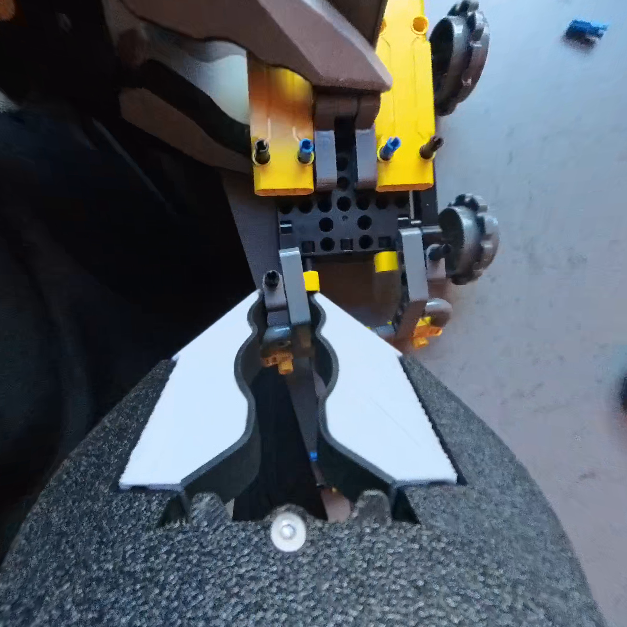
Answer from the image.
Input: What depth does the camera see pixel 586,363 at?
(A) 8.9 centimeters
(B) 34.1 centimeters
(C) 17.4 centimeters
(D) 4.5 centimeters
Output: C
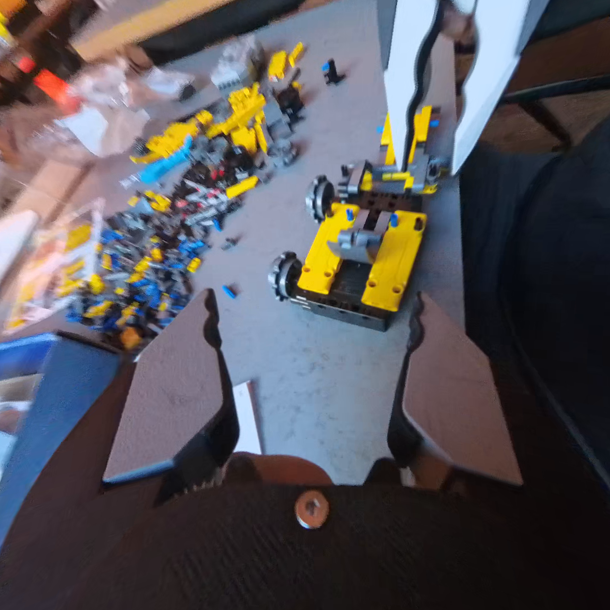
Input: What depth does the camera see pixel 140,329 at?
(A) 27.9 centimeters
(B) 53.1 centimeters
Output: A
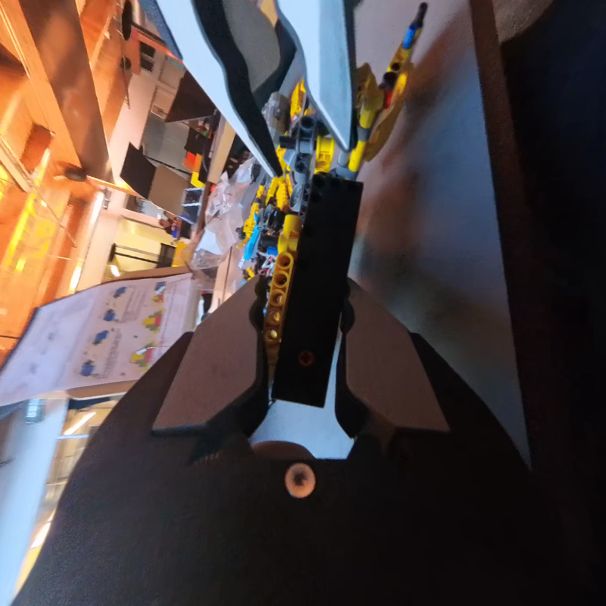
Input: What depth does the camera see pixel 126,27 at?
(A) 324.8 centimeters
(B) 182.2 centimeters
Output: A
